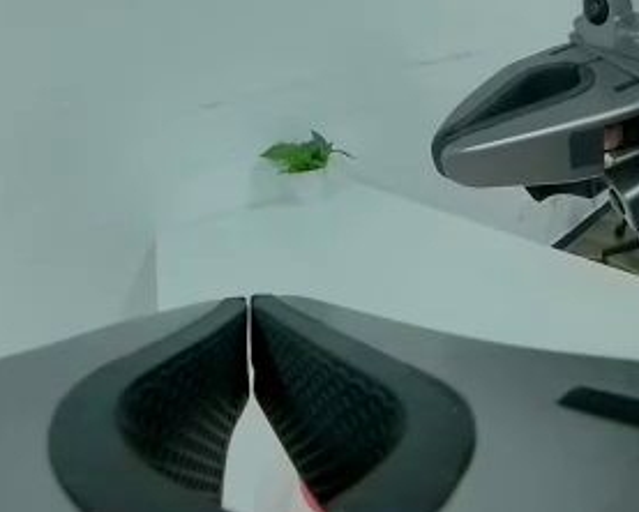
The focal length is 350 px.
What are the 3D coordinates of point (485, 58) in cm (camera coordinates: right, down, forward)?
(67.6, -69.8, 116.9)

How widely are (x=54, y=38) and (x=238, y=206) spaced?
0.68m

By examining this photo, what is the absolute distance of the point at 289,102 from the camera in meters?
0.90

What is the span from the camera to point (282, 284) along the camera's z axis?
614 millimetres

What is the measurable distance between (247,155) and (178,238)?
0.29m

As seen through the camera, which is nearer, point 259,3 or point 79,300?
point 259,3

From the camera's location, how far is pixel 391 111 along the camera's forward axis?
1.05m

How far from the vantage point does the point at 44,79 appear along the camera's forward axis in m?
0.60

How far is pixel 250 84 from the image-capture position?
834mm

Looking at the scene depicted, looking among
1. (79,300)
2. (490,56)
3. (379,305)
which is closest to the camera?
(379,305)

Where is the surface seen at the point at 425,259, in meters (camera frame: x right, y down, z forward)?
(0.182, 0.010, 0.624)

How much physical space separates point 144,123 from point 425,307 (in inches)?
29.52

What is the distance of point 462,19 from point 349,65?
0.54 metres

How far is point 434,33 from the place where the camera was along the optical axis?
103.1 centimetres

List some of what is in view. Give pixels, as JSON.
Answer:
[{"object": "apple", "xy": [312, 503]}]

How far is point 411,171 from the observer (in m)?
1.17

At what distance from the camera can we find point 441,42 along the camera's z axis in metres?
1.05

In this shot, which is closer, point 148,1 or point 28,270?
point 148,1
